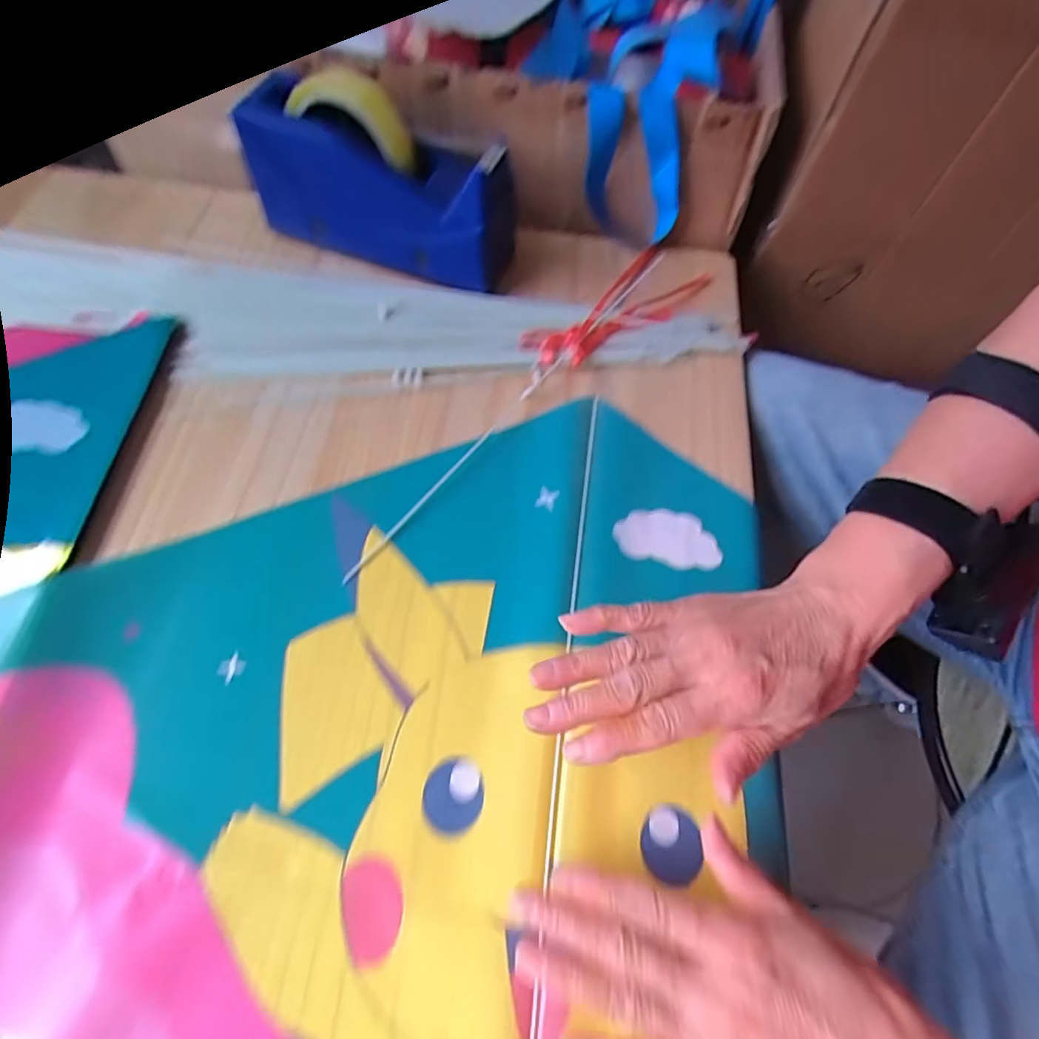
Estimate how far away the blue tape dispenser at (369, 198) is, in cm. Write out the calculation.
Opposite edges: (232, 121), (515, 222)
Physical size ≈ 23.3 cm
Apparent size = sqrt((515 - 232)^2 + (222 - 121)^2) = 300 px
Focal length ≈ 550 px
Depth = focal length * physical size / apparent size = 550 * 23.3 / 300 = 42.7 cm
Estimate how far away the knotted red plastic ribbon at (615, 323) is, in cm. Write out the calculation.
Opposite edges: (520, 402), (703, 275)
Physical size ≈ 17.7 cm
Apparent size = sqrt((703 - 520)^2 + (402 - 275)^2) = 223 px
Depth = focal length * physical size / apparent size = 550 * 17.7 / 223 = 43.7 cm
